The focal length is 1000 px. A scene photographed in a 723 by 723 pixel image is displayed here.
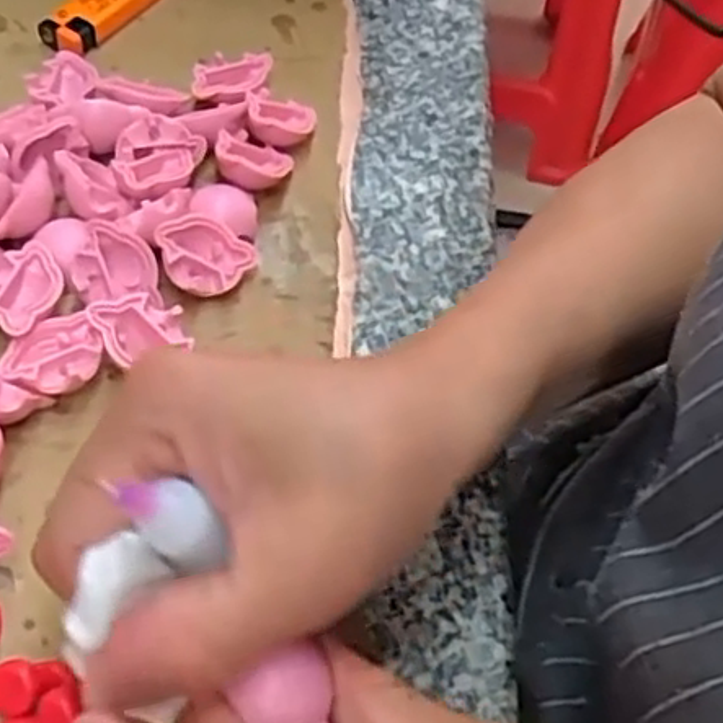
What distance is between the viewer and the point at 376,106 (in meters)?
0.426

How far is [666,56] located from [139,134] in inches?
49.87

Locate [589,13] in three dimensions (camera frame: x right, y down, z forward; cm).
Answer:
(30.9, -47.3, 135.4)

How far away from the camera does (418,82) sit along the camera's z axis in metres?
0.440

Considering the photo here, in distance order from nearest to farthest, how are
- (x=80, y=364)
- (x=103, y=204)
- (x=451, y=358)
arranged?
(x=451, y=358)
(x=80, y=364)
(x=103, y=204)

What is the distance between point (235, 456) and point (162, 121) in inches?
7.15

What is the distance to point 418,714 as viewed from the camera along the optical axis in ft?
0.780

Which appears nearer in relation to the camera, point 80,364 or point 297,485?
point 297,485

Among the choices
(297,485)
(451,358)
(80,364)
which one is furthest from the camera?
(80,364)

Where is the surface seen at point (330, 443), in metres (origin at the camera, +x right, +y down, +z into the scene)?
(-0.008, 0.018, 0.233)

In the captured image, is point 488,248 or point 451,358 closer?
point 451,358

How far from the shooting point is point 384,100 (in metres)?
0.429

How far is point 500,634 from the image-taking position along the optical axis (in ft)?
0.988

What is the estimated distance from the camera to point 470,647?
29.8cm

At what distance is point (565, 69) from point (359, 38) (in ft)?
3.407

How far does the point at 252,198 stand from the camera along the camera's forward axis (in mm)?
367

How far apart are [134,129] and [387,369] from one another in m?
0.159

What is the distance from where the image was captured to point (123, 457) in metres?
0.227

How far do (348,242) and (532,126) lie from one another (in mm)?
1177

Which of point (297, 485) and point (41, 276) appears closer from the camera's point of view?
point (297, 485)

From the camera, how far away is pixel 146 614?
0.222 meters

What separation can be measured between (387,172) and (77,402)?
0.160m

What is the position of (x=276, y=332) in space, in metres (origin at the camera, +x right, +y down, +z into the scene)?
(-0.030, -0.011, 0.344)
